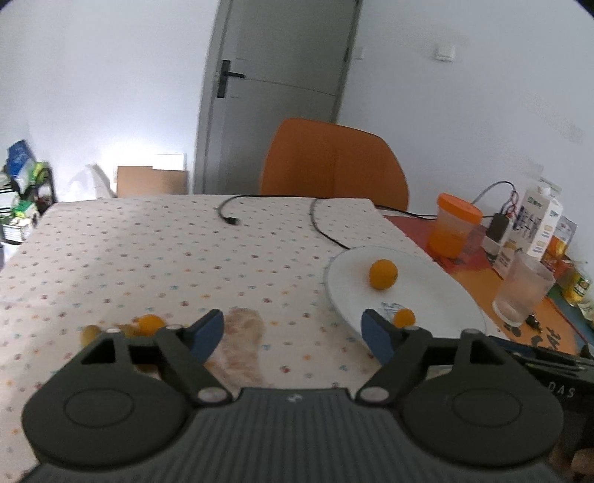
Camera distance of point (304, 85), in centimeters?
149.2 centimeters.
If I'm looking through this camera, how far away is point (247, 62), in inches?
51.6 inches.
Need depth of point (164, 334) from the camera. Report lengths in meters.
0.091 meters.
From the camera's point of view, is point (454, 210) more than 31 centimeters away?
Yes.
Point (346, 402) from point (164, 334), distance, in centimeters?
7.0 centimeters.
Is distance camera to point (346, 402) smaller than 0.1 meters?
Yes.
